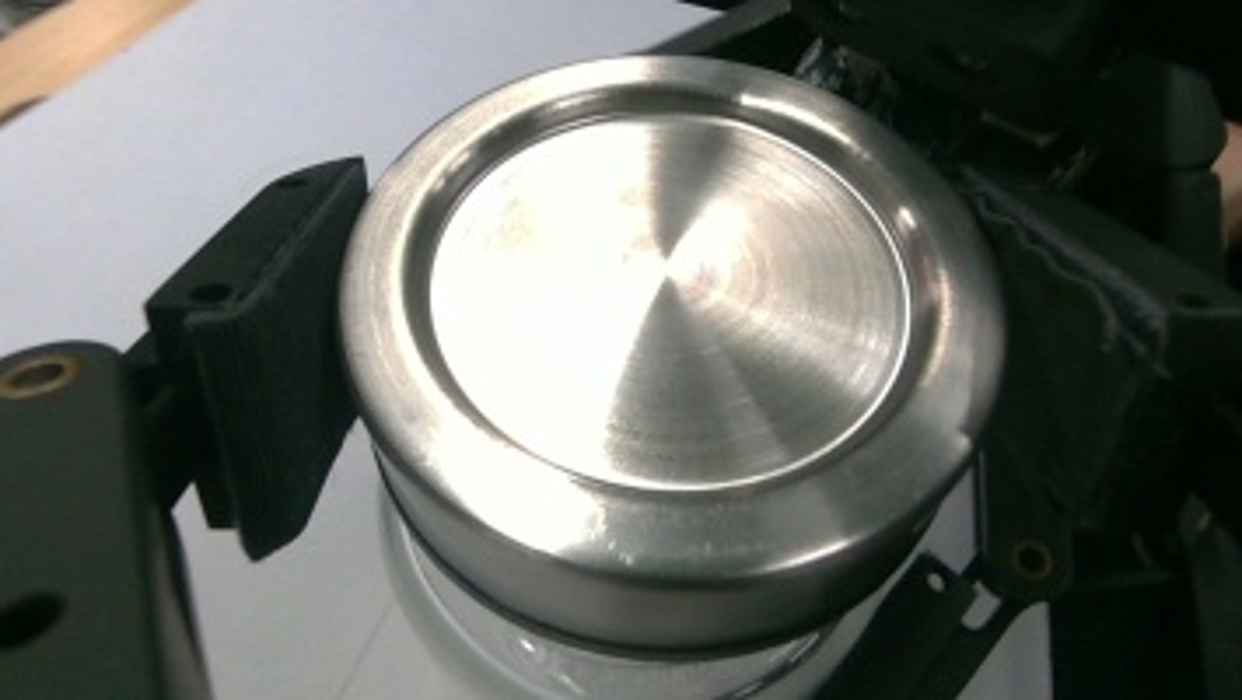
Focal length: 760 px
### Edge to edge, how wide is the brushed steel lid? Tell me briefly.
Around 6.9 centimeters across.

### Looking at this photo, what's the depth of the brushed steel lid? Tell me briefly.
Its depth is about 8.5 centimeters.

